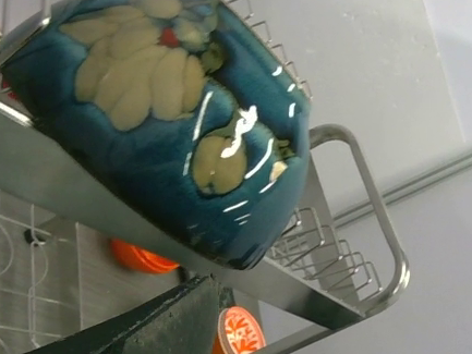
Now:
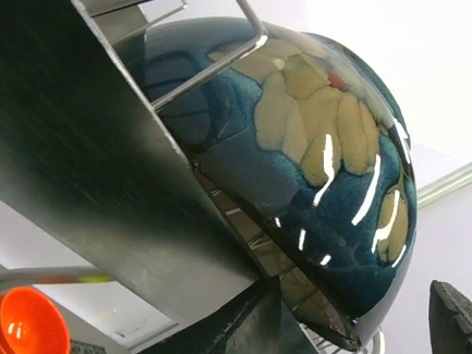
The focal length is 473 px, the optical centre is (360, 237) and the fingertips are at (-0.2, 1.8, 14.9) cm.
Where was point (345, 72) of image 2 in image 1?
[186, 29]
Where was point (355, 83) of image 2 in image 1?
[194, 38]
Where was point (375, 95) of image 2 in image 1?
[228, 46]
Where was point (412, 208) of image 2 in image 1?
[257, 149]
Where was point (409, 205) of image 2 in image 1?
[248, 145]
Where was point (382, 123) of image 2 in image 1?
[215, 74]
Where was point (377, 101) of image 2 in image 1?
[226, 53]
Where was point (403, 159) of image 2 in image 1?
[245, 104]
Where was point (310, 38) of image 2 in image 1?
out of view
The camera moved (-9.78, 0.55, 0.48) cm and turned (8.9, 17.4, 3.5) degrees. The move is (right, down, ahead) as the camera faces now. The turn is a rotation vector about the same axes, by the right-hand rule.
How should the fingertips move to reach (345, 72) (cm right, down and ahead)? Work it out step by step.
In image 1: (186, 29)
Lens distortion: small
Corrected for the turn = (186, 29) rotated by (-8.9, -17.4, -3.5) degrees = (0, 100)
Disparity in x = 0 - 345 = -345 px
Pixels from centre = 0 - 360 = -360 px
Depth = (focal length × move right - pixels from centre × move ahead) / disparity = (473 × (-9.78) - (-360) × 0.48) / (-345) = (-4625.94 - (-172.8)) / (-345) = -4453.14 / (-345) = 12.9 cm
Right of the camera = (x - centre x) × depth / focal length = (345 - 360) × 12.9 / 473 = -0.4 cm
Down from the camera = (y - centre y) × depth / focal length = (72 - 237) × 12.9 / 473 = -4.5 cm
Offset = (right, down, depth) - fingertips = (-0.4, -4.5, 12.9) - (-0.2, 1.8, 14.9) = (-0.2, -6.3, -2.0) cm
Would closing now pinch that exact spot? no
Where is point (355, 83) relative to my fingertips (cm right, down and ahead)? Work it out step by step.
In image 1: (194, 38)
Lens distortion: small
Corrected for the turn = (194, 38) rotated by (-8.9, -17.4, -3.5) degrees = (11, 110)
Disparity in x = 11 - 355 = -344 px
Pixels from centre = 11 - 360 = -349 px
Depth = (focal length × move right - pixels from centre × move ahead) / disparity = (473 × (-9.78) - (-349) × 0.48) / (-344) = (-4625.94 - (-167.52)) / (-344) = -4458.42 / (-344) = 13.0 cm
Right of the camera = (x - centre x) × depth / focal length = (355 - 360) × 13.0 / 473 = -0.1 cm
Down from the camera = (y - centre y) × depth / focal length = (83 - 237) × 13.0 / 473 = -4.2 cm
Offset = (right, down, depth) - fingertips = (-0.1, -4.2, 13.0) - (-0.2, 1.8, 14.9) = (0.1, -6.0, -1.9) cm
Would closing now pinch that exact spot? no
